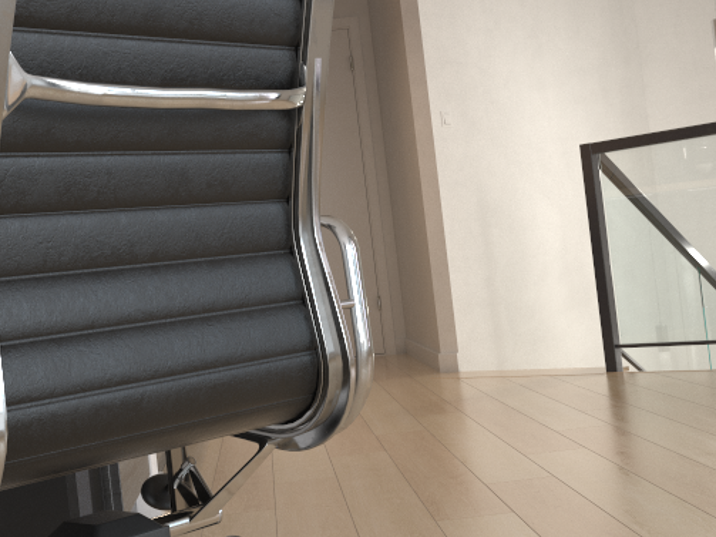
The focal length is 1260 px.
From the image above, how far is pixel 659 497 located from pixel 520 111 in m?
4.29

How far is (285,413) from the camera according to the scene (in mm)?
1452

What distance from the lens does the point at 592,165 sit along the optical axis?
5.55 metres

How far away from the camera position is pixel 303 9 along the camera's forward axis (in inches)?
54.9

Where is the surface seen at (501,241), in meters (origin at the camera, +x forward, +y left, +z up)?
(6.71, -0.75, 0.14)

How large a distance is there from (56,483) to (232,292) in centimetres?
119

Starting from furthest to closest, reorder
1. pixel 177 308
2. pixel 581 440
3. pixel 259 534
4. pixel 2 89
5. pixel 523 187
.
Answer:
pixel 523 187, pixel 581 440, pixel 259 534, pixel 177 308, pixel 2 89

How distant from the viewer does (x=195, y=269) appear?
1339mm

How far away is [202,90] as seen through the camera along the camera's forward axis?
48.5 inches

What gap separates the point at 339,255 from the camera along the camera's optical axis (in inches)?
311

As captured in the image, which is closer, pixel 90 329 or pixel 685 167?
pixel 90 329

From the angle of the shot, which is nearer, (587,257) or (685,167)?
(685,167)

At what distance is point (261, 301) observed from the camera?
140cm

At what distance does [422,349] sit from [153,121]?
19.2 ft

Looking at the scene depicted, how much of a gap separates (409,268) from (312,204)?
232 inches

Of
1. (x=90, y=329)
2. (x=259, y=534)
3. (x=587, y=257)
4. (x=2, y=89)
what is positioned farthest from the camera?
(x=587, y=257)

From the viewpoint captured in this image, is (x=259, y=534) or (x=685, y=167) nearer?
(x=259, y=534)

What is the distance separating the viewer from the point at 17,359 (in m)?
1.15

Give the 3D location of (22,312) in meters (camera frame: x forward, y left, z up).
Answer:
(1.16, 0.31, -0.04)

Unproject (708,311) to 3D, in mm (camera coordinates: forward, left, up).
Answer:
(5290, -1435, -174)

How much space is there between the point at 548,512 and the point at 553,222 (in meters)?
4.37

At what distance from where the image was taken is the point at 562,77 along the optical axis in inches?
288

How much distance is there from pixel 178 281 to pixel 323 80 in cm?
29
